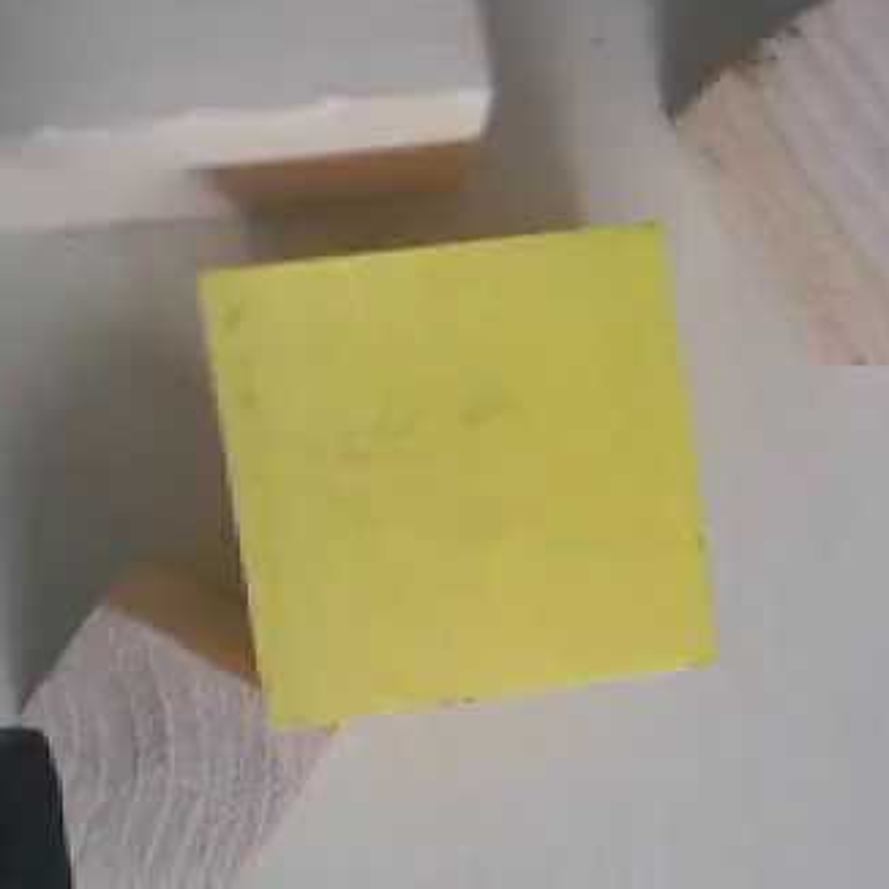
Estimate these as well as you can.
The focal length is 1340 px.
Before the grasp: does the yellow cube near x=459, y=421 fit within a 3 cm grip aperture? No.
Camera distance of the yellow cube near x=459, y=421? Somewhere near 17.2 cm.
